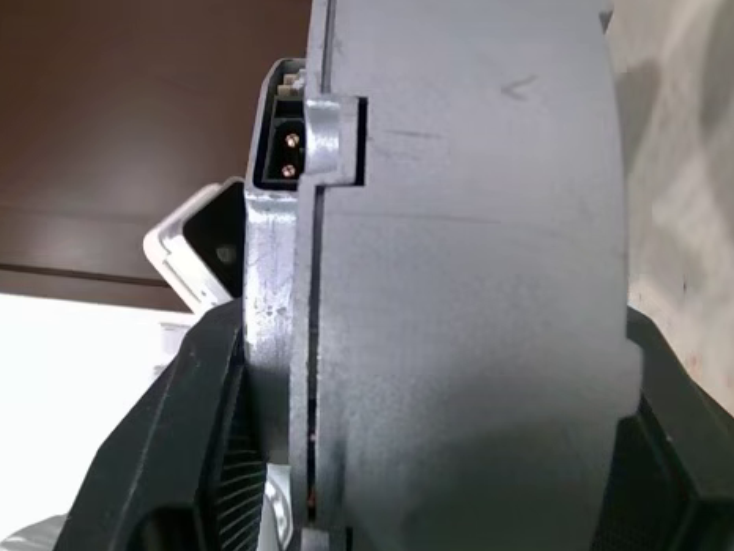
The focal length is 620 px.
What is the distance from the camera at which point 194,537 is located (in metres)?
0.061

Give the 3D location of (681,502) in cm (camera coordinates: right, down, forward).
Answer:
(3.0, 2.2, 6.2)

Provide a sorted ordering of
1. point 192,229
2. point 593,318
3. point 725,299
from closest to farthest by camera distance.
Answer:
1. point 593,318
2. point 725,299
3. point 192,229

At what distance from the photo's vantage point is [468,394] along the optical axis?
0.064m

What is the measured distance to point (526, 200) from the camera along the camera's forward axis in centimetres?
6.7

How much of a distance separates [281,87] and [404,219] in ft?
0.134

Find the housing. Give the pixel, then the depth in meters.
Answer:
(476, 266), 0.065 meters

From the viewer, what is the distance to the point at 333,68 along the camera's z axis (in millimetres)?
71

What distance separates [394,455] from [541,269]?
0.024 metres

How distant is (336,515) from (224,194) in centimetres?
21.2

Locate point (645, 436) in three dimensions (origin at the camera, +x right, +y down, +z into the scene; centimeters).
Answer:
(2.9, 1.7, 6.8)

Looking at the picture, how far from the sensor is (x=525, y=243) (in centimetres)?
6.6

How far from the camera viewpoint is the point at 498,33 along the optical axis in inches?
2.95

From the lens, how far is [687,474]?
0.062 meters

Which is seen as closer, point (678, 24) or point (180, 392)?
point (180, 392)

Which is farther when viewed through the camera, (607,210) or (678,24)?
(678,24)

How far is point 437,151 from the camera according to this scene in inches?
2.67

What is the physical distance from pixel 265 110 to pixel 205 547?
0.057 m
